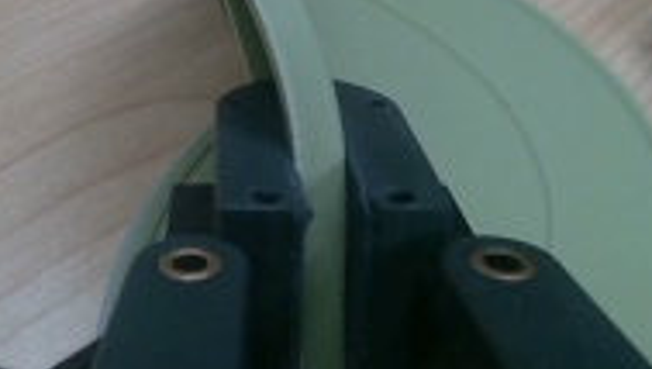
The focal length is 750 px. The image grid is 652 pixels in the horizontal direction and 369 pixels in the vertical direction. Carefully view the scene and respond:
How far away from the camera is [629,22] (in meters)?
0.24

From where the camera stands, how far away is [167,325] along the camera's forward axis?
0.06 metres

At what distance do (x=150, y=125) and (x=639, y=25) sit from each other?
6.13 inches

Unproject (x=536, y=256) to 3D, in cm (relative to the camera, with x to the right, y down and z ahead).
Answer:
(2.0, 0.7, 7.8)

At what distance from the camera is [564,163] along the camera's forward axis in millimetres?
182

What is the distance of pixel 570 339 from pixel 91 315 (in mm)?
101

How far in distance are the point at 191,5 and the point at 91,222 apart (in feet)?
0.22

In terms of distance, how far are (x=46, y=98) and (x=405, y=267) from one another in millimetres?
110

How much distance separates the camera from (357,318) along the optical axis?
0.281ft

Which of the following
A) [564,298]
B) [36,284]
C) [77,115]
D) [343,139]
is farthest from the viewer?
[77,115]

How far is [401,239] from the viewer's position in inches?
3.23

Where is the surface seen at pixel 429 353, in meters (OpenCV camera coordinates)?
(0.010, 0.017, 0.083)

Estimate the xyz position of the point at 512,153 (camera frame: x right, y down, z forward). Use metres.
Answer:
(0.041, -0.008, 0.177)

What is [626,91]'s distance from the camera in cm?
20.0

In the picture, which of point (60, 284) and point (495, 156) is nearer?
point (60, 284)

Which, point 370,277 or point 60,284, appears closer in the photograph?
point 370,277

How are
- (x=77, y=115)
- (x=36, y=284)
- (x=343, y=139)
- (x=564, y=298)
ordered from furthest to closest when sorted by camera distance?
(x=77, y=115) > (x=36, y=284) > (x=343, y=139) > (x=564, y=298)

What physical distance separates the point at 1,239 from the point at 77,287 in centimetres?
1.8

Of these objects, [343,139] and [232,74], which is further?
[232,74]

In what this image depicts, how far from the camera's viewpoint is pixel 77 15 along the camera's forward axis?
0.574ft

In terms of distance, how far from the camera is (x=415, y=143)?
9.5 cm

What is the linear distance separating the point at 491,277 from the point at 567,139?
12.1cm

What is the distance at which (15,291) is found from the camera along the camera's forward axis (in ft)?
0.46
